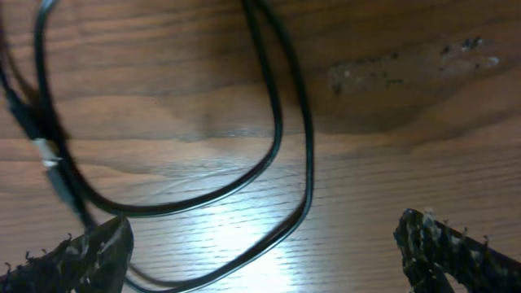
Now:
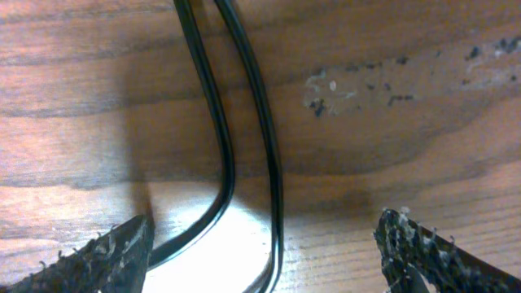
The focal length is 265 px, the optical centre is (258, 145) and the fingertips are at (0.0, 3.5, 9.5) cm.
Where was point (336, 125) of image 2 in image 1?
[350, 100]
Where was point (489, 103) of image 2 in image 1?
[460, 84]
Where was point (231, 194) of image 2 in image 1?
[278, 146]
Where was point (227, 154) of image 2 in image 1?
[277, 119]
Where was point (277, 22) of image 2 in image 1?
[310, 33]
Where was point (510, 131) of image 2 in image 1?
[478, 104]
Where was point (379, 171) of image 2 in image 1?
[381, 132]
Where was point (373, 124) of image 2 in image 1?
[375, 99]
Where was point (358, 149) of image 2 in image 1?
[365, 116]
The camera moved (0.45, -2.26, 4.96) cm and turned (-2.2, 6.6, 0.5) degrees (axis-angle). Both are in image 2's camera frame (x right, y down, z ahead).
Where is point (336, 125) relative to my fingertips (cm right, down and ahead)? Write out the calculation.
Match in image 1: (350, 100)
Lens distortion: small
Corrected for the turn = (350, 100) rotated by (2.2, -6.6, -0.5) degrees = (317, 90)
Shift in y = 90 - 125 = -35 px
Pixels from centre = 90 - 145 = -55 px
Depth = (focal length * move down - pixels from centre * move ahead) / shift = (265 * (-2.26) - (-55) * 4.96) / (-35) = (-598.9 - (-272.8)) / (-35) = -326.1 / (-35) = 9.3 cm
Right of the camera = (x - centre x) * depth / focal length = (336 - 258) * 9.3 / 265 = 2.7 cm
Down from the camera = (y - centre y) * depth / focal length = (125 - 145) * 9.3 / 265 = -0.7 cm
Offset = (right, down, depth) - fingertips = (2.7, -0.7, 9.3) - (0.0, 3.5, 9.5) = (2.7, -4.2, -0.2) cm
If I closed now, would that point be between the fingertips? no
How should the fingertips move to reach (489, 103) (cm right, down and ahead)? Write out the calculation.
Match in image 1: (460, 84)
Lens distortion: small
Corrected for the turn = (460, 84) rotated by (2.2, -6.6, -0.5) degrees = (416, 77)
Shift in x = 416 - 489 = -73 px
Pixels from centre = 416 - 258 = 158 px
Depth = (focal length * move right - pixels from centre * move ahead) / shift = (265 * 0.45 - 158 * 4.96) / (-73) = (119.25 - 783.68) / (-73) = -664.43 / (-73) = 9.1 cm
Right of the camera ~ 8.1 cm
Down from the camera ~ -1.4 cm
Offset = (right, down, depth) - fingertips = (8.1, -1.4, 9.1) - (0.0, 3.5, 9.5) = (8.1, -4.9, -0.4) cm
If I closed now, would that point be between the fingertips? no
